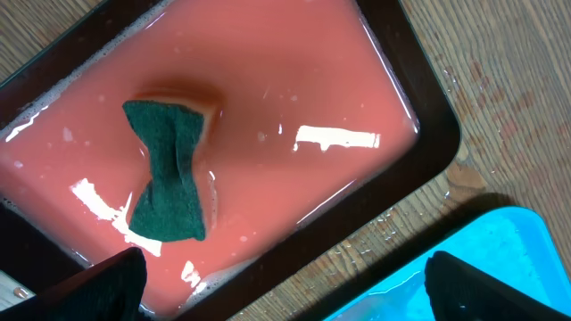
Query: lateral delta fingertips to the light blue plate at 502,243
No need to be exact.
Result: 20 cm right.
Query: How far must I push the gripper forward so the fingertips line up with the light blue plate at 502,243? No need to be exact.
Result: Roughly 13 cm.
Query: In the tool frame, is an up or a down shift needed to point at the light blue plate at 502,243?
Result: Down.
